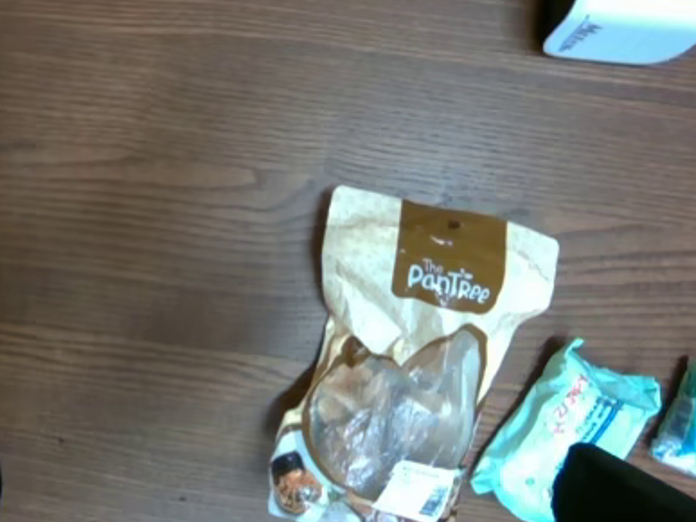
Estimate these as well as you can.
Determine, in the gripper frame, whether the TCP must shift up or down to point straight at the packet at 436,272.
down
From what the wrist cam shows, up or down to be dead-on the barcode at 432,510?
down
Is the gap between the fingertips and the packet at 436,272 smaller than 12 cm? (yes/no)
no
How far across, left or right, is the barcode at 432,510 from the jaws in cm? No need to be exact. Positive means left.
-11
